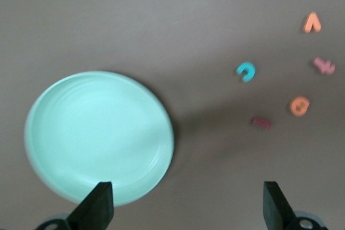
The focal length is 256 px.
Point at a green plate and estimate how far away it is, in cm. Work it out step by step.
Position in the image: (97, 137)
Edges: (24, 132), (174, 143)
Size in pixels = sqrt((174 - 24)^2 + (143 - 132)^2) = 150 px
Physical size ≈ 20.1 cm
Distance = focal length * physical size / size in pixels = 256 * 20.1 / 150 = 34.3 cm
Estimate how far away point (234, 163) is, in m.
0.39
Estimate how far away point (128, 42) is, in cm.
34.9
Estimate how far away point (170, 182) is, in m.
0.39
